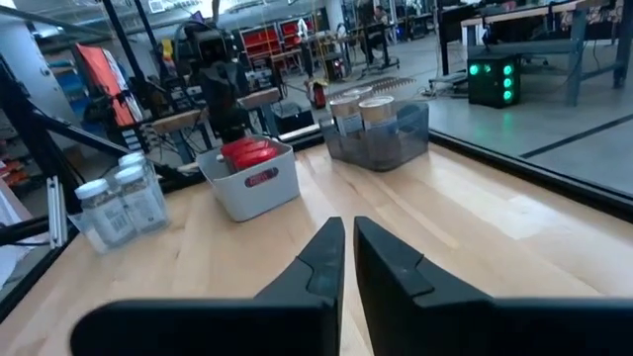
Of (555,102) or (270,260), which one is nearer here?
(270,260)

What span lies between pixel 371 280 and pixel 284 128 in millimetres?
2622

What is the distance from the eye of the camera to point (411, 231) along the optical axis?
37.8cm

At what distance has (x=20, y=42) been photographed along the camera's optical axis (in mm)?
3601

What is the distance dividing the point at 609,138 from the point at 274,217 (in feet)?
9.338

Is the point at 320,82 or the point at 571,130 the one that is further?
the point at 320,82

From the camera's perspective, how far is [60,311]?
395 millimetres

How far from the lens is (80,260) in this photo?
0.513 m

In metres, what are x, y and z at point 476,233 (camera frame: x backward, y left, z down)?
(-0.349, -0.174, 0.059)

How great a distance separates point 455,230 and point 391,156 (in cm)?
20.7

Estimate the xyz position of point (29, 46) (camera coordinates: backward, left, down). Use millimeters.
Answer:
(-3646, 3281, -1513)

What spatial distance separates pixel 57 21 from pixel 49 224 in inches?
170.82

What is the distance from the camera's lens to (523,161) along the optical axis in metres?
0.441

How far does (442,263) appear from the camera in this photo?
12.62 inches

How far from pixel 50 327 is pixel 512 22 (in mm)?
4385

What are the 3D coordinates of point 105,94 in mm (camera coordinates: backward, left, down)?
(-2521, 1669, -672)

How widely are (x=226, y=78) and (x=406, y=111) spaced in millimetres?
306

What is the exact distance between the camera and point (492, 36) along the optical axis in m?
3.707

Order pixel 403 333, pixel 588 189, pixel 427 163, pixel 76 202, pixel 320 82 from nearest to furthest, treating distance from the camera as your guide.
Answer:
1. pixel 403 333
2. pixel 588 189
3. pixel 427 163
4. pixel 76 202
5. pixel 320 82

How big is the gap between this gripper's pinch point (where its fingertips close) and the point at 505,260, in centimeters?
26.5

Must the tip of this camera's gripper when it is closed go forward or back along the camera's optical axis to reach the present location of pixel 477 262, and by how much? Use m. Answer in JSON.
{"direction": "forward", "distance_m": 0.203}

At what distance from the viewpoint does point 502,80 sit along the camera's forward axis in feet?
11.029

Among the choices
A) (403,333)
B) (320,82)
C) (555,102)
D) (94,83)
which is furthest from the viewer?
(320,82)

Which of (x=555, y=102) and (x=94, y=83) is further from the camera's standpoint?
(x=555, y=102)

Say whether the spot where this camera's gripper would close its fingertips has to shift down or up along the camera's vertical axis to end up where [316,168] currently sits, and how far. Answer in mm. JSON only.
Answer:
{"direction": "up", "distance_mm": 40}

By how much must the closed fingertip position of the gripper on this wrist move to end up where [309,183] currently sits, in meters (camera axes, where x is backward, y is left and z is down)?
(-0.460, 0.024, -0.012)

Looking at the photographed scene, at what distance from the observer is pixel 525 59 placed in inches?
151.50
